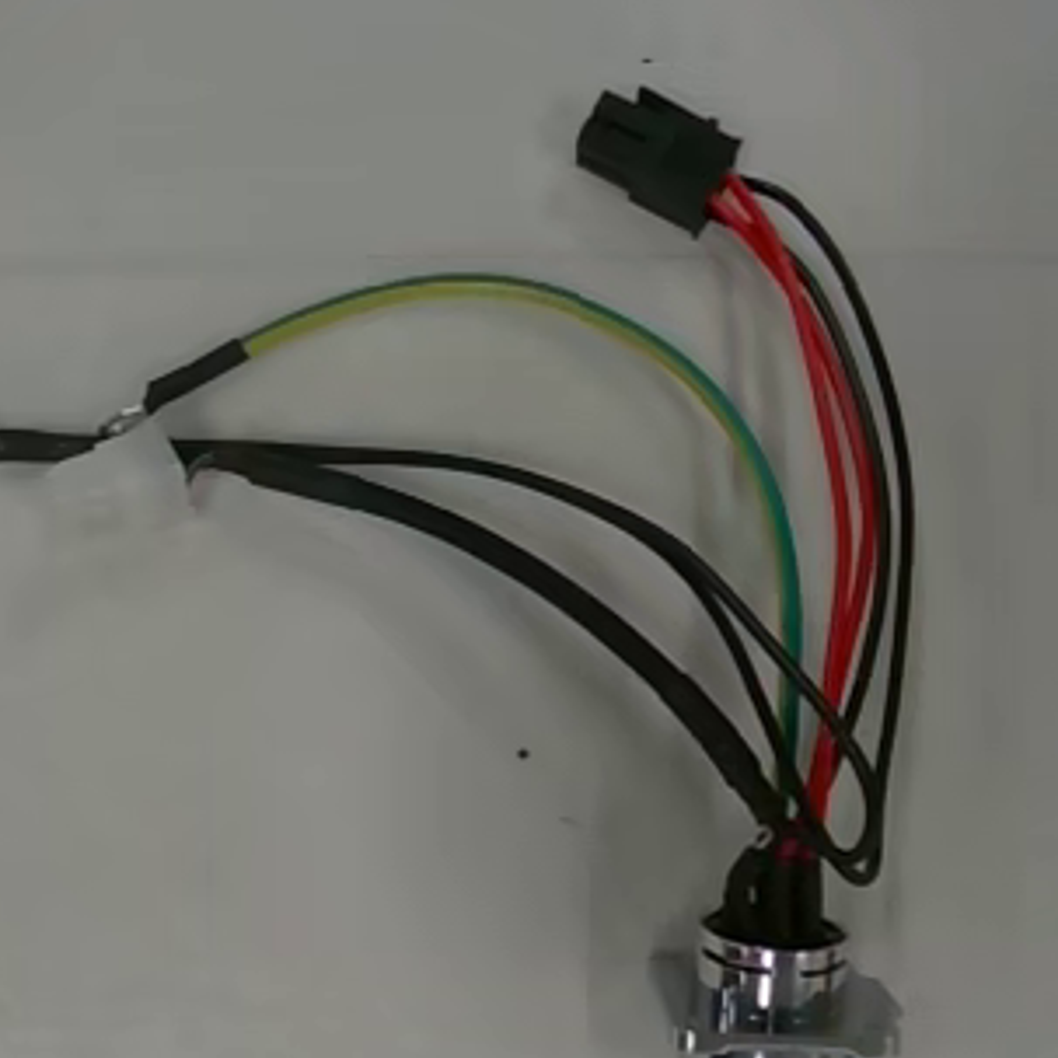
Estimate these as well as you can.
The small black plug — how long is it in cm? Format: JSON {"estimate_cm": 2.5}
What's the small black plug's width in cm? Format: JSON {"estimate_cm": 1.6}
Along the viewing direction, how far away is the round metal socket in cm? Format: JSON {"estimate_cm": 19.4}
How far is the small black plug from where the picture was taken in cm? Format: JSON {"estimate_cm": 22.3}
